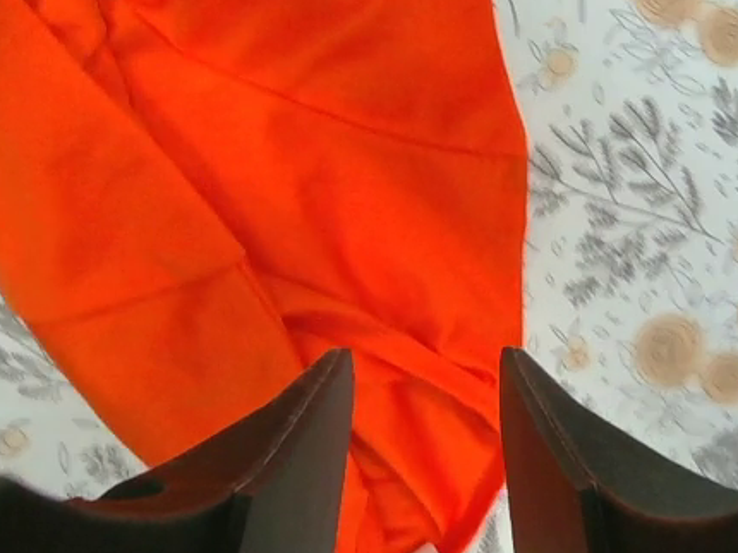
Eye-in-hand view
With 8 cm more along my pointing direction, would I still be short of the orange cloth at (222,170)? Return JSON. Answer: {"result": true}
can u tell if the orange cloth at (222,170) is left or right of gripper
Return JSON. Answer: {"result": "left"}
